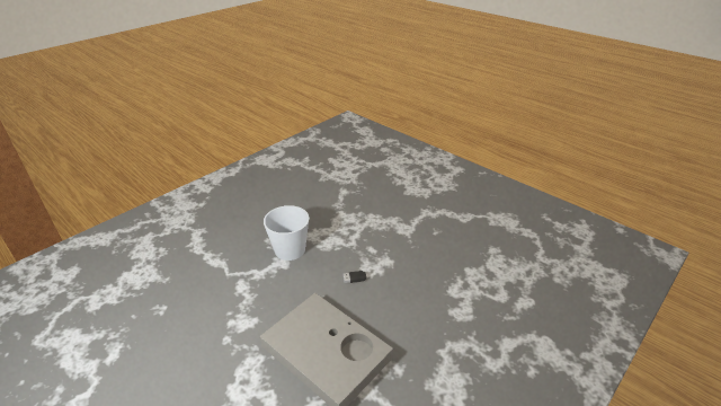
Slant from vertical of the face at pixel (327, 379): 90°
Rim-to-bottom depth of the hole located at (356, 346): 0.7 in
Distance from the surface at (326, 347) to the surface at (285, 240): 9.1 in
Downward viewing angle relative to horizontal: 37°
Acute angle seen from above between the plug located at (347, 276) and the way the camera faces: 80°
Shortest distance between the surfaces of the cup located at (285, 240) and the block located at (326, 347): 4.5 in
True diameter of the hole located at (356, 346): 2.0 in
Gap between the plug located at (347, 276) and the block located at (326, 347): 2.6 in
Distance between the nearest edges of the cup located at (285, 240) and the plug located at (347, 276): 3.9 in
